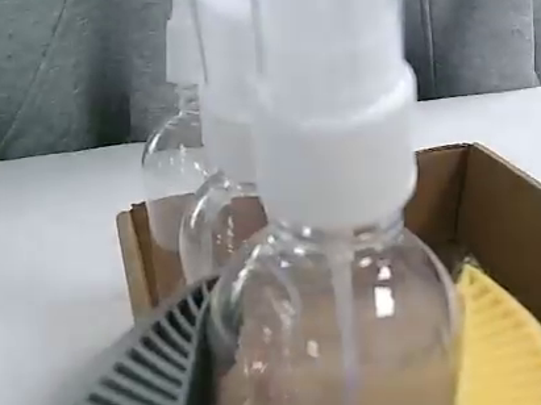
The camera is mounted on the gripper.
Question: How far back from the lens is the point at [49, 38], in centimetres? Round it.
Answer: approx. 40cm

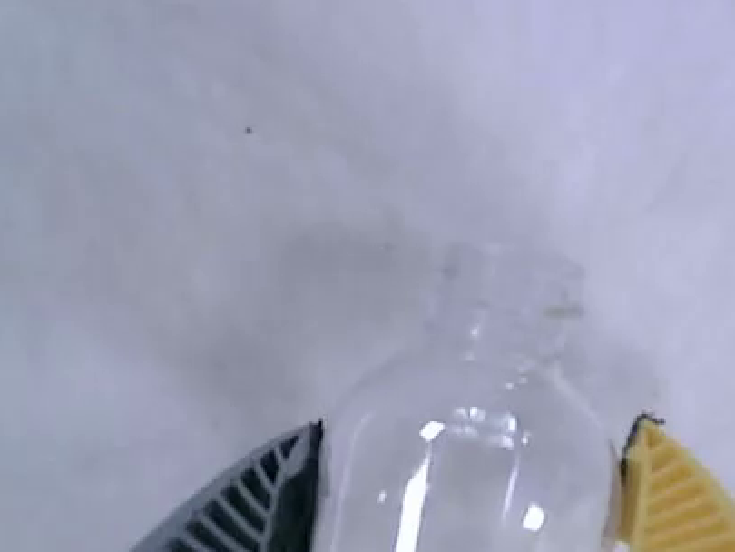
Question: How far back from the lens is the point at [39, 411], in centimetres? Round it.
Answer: approx. 14cm

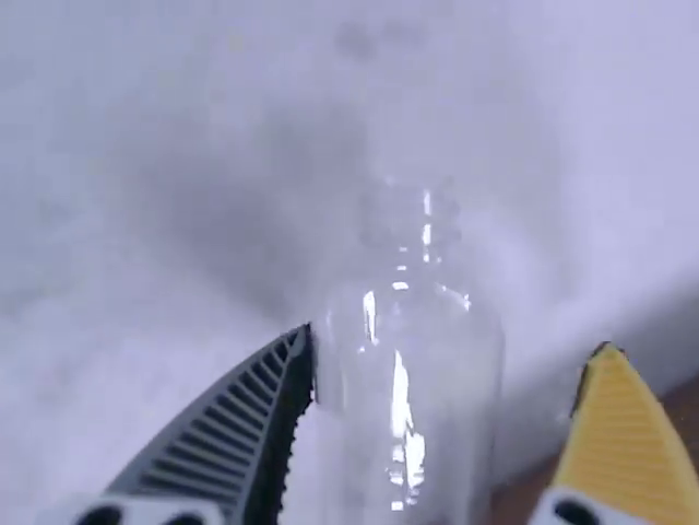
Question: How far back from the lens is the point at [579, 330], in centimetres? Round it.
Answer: approx. 15cm

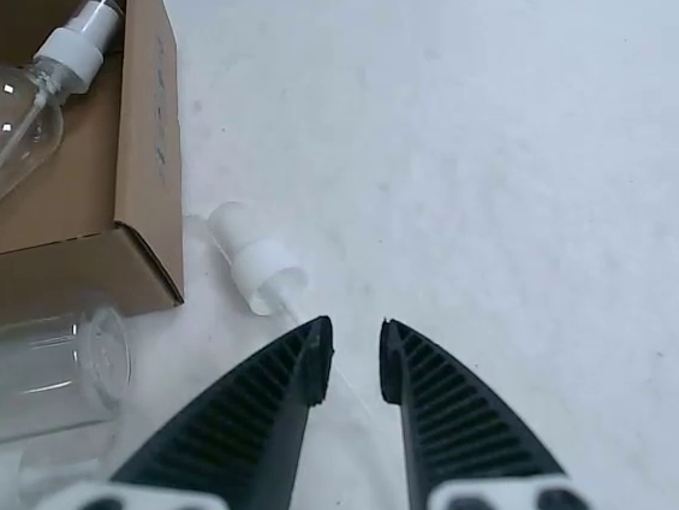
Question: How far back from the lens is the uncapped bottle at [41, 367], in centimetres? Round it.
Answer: approx. 18cm

